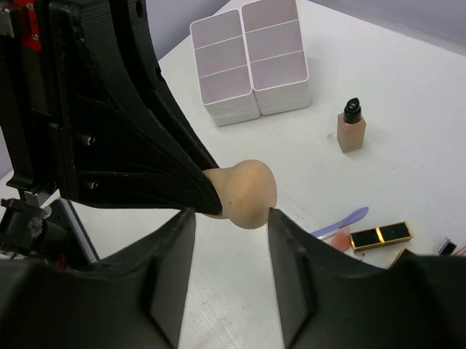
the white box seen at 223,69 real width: 9.1 cm.
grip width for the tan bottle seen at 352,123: 3.7 cm.
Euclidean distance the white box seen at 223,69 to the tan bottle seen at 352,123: 26.4 cm.
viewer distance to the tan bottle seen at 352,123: 40.6 cm.
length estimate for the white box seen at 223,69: 19.4 cm.
